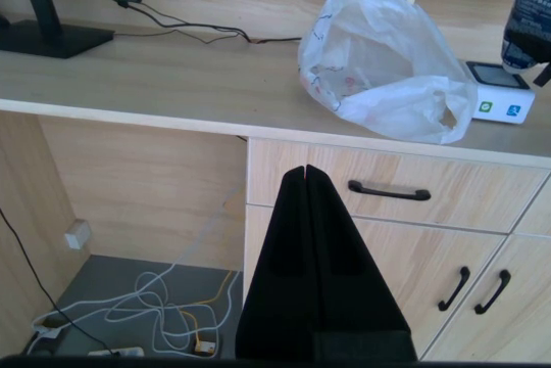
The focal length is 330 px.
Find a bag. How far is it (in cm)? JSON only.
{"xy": [382, 73], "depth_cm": 65.7}
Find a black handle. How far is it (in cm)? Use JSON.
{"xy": [443, 306], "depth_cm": 71.1}
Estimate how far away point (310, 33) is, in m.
0.54
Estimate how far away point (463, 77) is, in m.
0.51
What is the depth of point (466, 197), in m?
0.55
